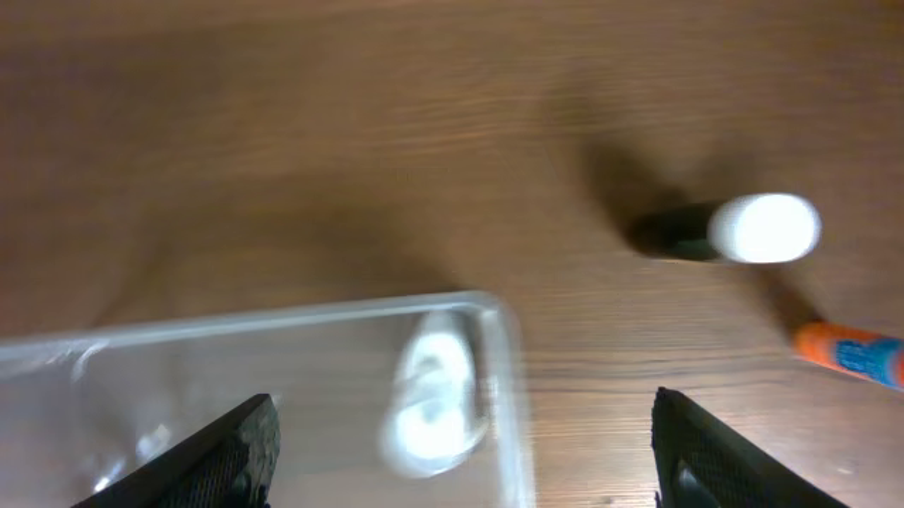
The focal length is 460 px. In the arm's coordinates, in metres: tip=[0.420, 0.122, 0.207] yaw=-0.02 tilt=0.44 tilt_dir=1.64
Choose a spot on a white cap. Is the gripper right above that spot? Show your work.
White cap: pixel (764, 225)
Where the gripper would land: (461, 308)
Error right in the picture ~ 0.130 m
Error up in the picture ~ 0.049 m
Picture right, in the arm's axes = (cos(yaw), sin(yaw)) = (cos(-0.02), sin(-0.02)) = (1.000, -0.020)
Picture up, in the arm's axes = (-sin(yaw), cos(yaw)) = (0.020, 1.000)
Move = error right * picture right + error up * picture up = 0.130 * (1.000, -0.020) + 0.049 * (0.020, 1.000) = (0.131, 0.046) m
Target = tip + move = (0.420, 0.122) + (0.131, 0.046) = (0.551, 0.168) m
Length of the move = sqrt(0.131**2 + 0.046**2) = 0.139 m
Lined up (within 0.02 m)? 0.139 >= 0.02, so no
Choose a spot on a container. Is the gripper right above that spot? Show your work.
Container: pixel (110, 392)
Where the gripper would land: (461, 308)
Error right in the picture ~ -0.248 m
Error up in the picture ~ -0.064 m
Picture right, in the arm's axes = (cos(yaw), sin(yaw)) = (cos(-0.02), sin(-0.02)) = (1.000, -0.020)
Picture up, in the arm's axes = (-sin(yaw), cos(yaw)) = (0.020, 1.000)
Move = error right * picture right + error up * picture up = -0.248 * (1.000, -0.020) + (-0.064) * (0.020, 1.000) = (-0.249, -0.059) m
Target = tip + move = (0.420, 0.122) + (-0.249, -0.059) = (0.171, 0.063) m
Length of the move = sqrt((-0.249)**2 + (-0.059)**2) = 0.256 m
Lined up (within 0.02 m)? 0.256 >= 0.02, so no
